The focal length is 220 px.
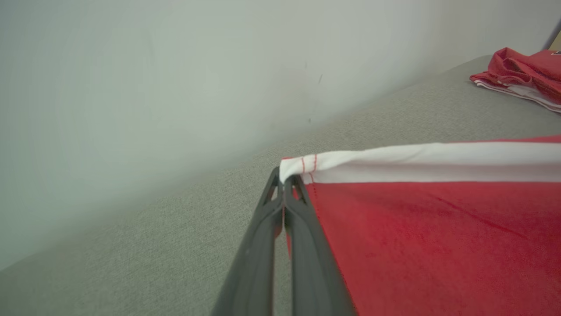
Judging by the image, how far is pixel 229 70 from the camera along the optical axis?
303 mm

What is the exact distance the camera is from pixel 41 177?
0.858ft

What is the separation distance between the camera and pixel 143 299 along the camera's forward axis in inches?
6.27

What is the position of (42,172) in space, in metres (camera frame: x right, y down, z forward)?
(-0.300, 0.027, 0.259)

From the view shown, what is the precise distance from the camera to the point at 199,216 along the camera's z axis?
219mm

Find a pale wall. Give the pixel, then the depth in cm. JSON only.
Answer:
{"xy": [131, 66], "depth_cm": 24.9}

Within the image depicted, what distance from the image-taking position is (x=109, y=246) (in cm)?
20.5

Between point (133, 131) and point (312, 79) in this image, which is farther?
point (312, 79)

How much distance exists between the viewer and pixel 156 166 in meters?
0.33

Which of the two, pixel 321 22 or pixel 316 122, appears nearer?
pixel 321 22

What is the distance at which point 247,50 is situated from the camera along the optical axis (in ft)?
0.98

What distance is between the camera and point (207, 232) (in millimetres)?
201

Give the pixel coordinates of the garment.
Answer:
(438, 228)

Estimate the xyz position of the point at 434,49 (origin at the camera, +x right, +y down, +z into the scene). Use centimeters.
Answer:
(37.5, -24.1, 48.7)

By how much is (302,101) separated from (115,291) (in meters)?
0.35

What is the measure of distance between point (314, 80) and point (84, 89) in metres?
0.33

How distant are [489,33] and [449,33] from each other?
8.29 inches

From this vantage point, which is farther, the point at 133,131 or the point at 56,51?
the point at 133,131

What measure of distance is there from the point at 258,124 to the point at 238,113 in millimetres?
45
